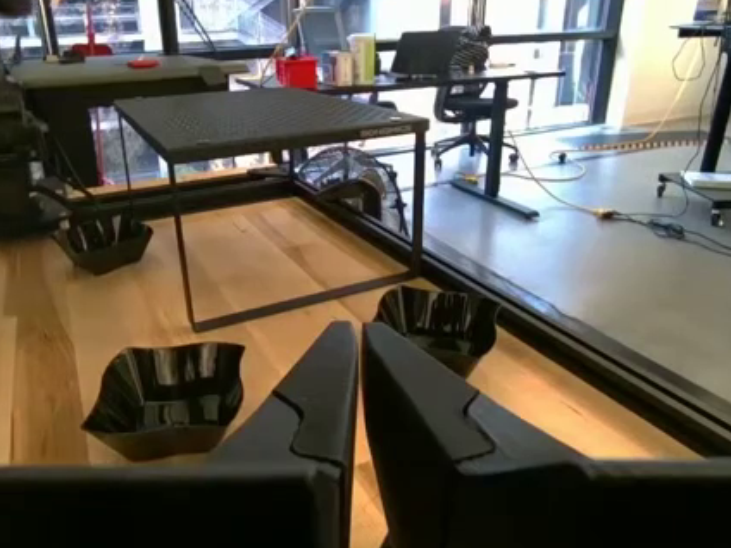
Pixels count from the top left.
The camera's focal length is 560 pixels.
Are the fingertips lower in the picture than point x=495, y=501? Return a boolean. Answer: false
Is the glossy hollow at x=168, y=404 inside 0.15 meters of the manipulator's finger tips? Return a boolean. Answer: false
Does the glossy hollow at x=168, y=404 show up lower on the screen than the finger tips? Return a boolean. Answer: true
